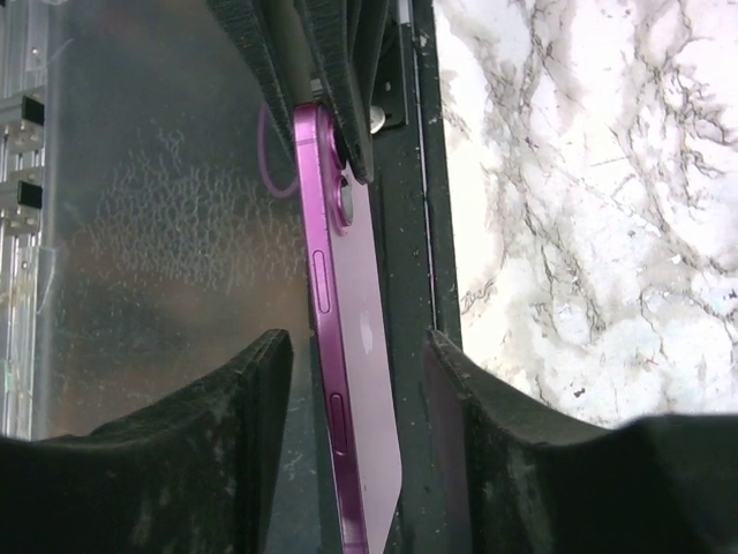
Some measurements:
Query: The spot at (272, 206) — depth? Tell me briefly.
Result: 480 mm from the camera.
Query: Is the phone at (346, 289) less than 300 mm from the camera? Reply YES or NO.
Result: YES.
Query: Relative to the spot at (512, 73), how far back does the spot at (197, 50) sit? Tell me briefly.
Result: Estimated 120 mm.
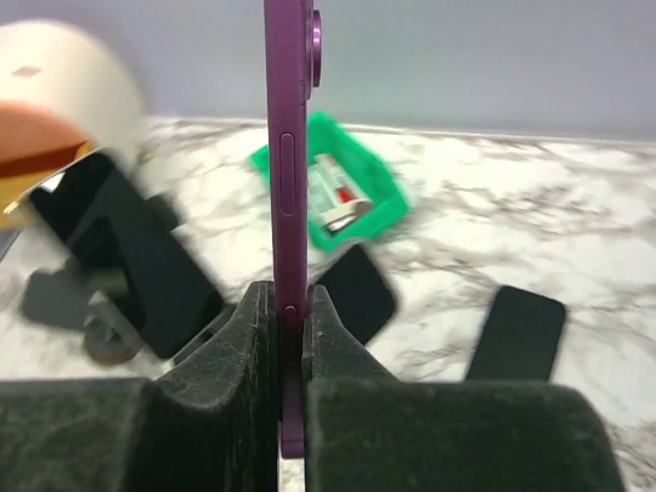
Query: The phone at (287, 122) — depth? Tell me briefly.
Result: 95 mm from the camera.
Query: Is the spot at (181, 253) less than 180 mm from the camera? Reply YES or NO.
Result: NO.
